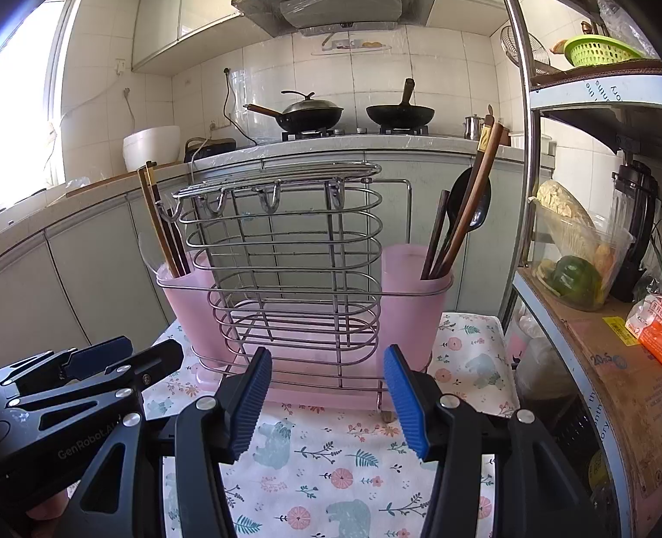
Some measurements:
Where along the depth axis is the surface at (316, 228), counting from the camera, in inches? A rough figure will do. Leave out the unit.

41

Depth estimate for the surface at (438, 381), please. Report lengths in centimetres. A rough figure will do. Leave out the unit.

28

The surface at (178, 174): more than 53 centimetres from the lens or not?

Yes.

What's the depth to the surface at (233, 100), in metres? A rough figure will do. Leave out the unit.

1.36

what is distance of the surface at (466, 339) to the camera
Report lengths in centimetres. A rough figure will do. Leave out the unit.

33

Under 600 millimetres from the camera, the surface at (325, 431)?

Yes.

